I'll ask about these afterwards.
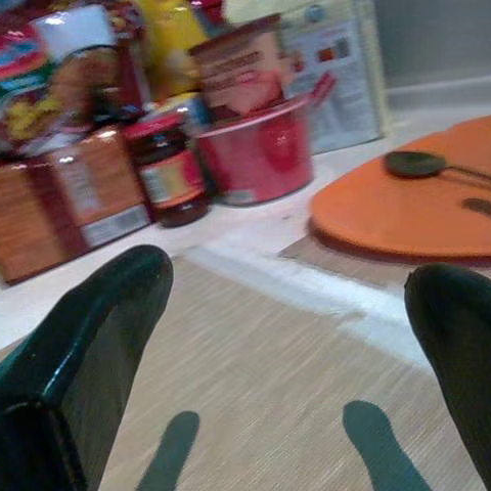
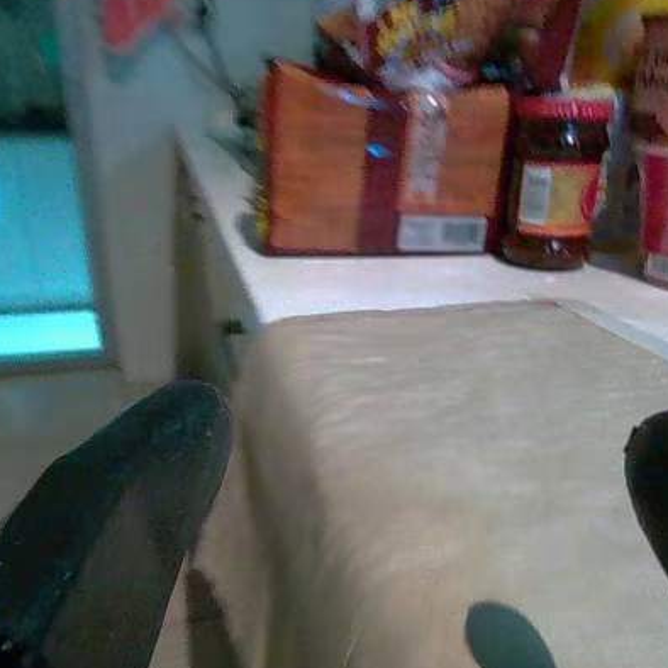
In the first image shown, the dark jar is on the left.
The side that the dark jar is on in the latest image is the right.
